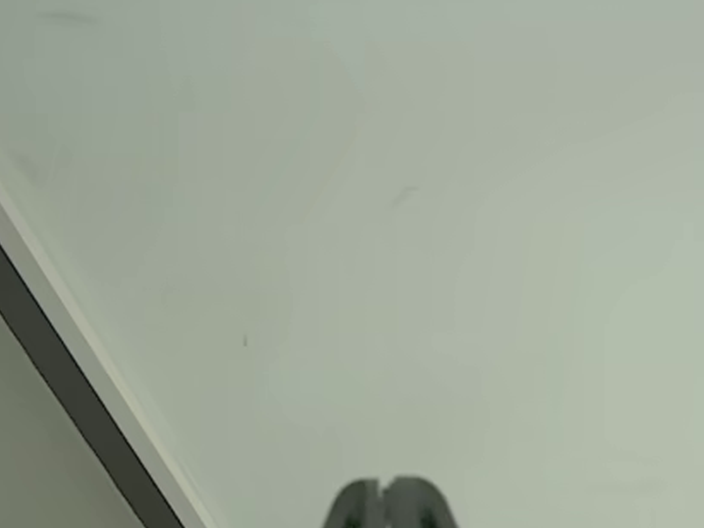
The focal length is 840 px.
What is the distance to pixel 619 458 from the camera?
723 mm

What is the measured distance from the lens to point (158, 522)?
82.7 cm

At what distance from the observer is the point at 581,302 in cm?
67.7

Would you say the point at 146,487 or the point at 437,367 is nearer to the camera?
the point at 437,367

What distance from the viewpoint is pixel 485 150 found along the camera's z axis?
0.646m

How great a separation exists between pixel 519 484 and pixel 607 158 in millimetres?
301

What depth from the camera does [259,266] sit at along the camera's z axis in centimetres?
70.9

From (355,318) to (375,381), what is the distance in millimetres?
62

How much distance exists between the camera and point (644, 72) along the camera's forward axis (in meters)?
0.612

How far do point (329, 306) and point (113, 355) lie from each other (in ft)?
0.692

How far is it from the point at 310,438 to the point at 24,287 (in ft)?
0.937

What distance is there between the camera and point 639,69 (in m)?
0.611

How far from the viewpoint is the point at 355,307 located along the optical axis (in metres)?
0.710

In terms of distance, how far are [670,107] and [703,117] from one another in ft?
0.081

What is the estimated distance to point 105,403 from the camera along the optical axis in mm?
768

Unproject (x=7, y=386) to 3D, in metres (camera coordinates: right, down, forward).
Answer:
(-0.305, 0.108, 0.736)

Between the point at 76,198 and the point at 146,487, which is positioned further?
the point at 146,487

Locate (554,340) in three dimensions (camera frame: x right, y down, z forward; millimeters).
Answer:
(169, 64, 693)

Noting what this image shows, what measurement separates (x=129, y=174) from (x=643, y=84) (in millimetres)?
394

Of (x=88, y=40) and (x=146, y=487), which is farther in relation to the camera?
(x=146, y=487)

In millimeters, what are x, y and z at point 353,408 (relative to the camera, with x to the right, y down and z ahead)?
(2, 131, 745)
